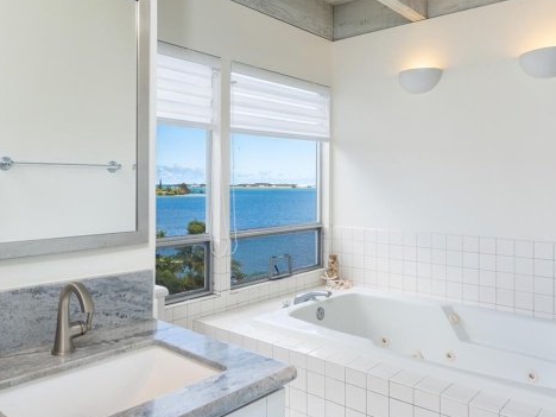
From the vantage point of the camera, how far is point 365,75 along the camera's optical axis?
3870 millimetres

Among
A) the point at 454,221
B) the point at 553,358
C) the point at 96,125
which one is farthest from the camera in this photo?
the point at 454,221

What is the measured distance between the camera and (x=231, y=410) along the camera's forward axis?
3.49 ft

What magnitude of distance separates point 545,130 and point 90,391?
299 centimetres

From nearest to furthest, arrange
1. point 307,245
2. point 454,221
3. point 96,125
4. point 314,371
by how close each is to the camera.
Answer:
point 96,125 < point 314,371 < point 454,221 < point 307,245

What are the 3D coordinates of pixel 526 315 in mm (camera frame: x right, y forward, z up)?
(1571, 3127, -687)

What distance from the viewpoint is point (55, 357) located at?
1266 millimetres

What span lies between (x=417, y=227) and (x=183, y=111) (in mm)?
1889

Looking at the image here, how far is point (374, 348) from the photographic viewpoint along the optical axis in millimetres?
2459

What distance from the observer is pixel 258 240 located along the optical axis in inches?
154

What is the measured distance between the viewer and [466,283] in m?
3.37

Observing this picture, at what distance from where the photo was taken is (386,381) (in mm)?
2169

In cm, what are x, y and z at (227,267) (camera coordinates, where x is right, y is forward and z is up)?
(-34, 314, -40)

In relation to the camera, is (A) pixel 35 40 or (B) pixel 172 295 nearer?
(A) pixel 35 40

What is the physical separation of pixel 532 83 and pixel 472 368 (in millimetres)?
1807

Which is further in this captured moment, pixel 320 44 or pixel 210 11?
pixel 320 44

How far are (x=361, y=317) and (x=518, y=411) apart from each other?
1681 millimetres

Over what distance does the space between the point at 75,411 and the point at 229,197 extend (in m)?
2.03

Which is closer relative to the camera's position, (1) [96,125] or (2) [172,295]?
(1) [96,125]

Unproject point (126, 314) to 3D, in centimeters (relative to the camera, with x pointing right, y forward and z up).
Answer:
(-52, 159, -36)

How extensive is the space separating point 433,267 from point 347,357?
137 cm

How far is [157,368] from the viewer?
138 centimetres

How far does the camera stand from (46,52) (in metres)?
1.46
